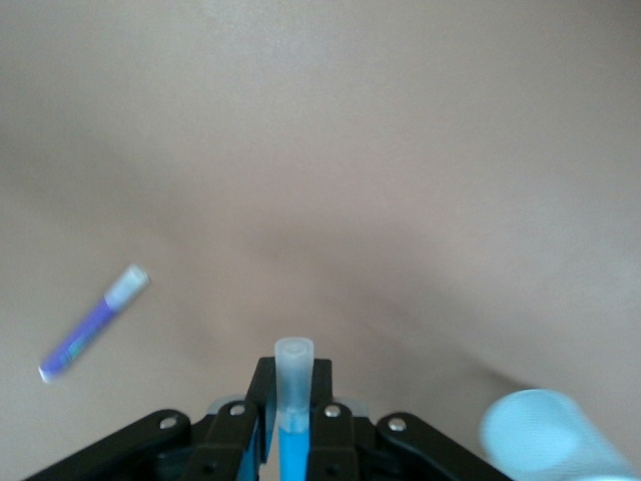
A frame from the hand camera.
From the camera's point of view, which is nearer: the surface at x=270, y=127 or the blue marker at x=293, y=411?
blue marker at x=293, y=411

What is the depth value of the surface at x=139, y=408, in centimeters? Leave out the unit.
34

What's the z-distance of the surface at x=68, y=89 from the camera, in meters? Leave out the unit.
0.28

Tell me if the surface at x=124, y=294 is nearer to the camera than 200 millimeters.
nope

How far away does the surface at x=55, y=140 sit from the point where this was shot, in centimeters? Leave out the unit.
29

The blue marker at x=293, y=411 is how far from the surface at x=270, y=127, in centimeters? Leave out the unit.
20

